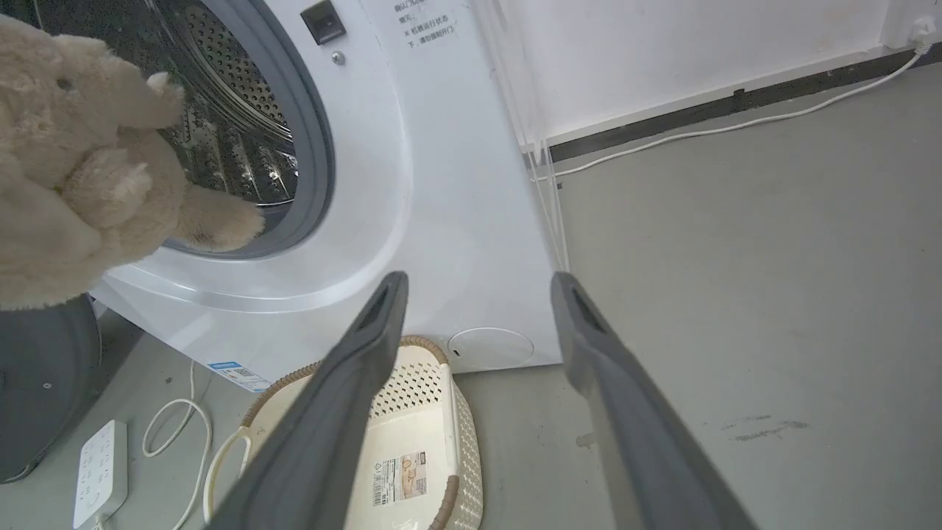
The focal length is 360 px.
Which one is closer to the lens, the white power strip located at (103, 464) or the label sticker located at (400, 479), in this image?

The label sticker

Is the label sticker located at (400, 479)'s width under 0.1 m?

Yes

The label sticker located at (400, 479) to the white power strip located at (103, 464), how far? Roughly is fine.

Approximately 69 cm

